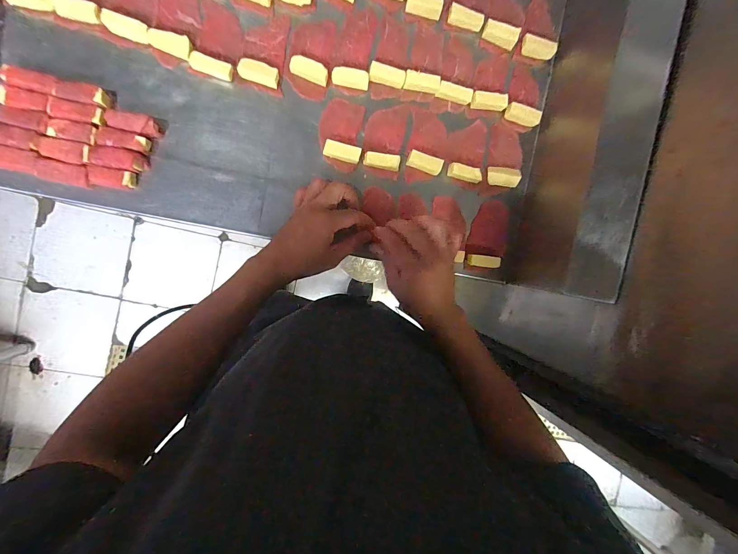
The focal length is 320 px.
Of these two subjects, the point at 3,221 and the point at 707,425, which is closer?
the point at 707,425

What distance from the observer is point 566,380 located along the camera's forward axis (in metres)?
0.41

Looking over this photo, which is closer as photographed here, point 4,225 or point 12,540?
point 12,540

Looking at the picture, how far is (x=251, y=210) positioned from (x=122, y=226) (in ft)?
3.62

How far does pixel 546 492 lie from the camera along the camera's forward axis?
33.0 centimetres

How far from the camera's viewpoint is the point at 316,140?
0.43 metres

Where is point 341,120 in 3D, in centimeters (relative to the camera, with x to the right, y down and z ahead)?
(-3.8, -21.3, 44.2)

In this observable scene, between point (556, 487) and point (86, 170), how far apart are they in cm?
62.0

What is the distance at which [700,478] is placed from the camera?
27.2 cm

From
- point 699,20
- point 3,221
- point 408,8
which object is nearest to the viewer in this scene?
point 699,20

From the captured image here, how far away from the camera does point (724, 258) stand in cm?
26.8

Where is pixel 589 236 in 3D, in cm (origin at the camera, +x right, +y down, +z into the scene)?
(25.6, -4.8, 37.6)

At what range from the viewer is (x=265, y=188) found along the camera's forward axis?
428 mm

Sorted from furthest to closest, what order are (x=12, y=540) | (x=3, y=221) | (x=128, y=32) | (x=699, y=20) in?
(x=3, y=221)
(x=128, y=32)
(x=699, y=20)
(x=12, y=540)

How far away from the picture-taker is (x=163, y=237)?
1.30 metres

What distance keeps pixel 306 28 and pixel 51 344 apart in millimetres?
1472

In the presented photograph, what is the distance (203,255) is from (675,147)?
147.6 cm

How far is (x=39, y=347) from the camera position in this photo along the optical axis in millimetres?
1193

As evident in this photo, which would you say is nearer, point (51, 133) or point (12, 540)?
point (12, 540)

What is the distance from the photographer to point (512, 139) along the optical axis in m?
0.48

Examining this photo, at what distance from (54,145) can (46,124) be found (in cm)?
2.3

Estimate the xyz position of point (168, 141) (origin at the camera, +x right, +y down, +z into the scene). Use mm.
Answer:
(-251, -170, 407)

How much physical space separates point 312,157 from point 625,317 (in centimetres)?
41.8
